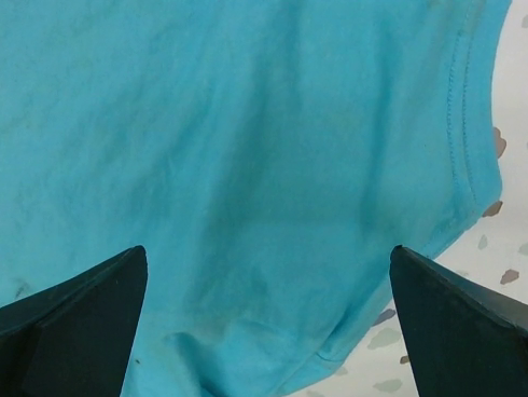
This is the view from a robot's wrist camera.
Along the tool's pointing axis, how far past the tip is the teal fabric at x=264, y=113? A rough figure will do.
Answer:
roughly 0.08 metres
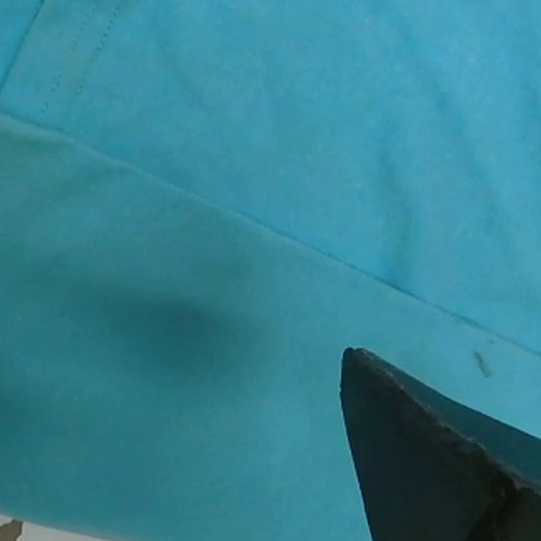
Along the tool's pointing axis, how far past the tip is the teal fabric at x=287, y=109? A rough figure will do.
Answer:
roughly 0.08 metres
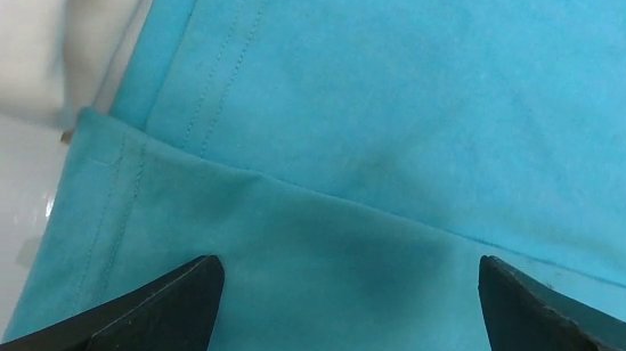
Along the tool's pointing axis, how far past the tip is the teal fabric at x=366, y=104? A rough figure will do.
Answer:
roughly 0.05 metres
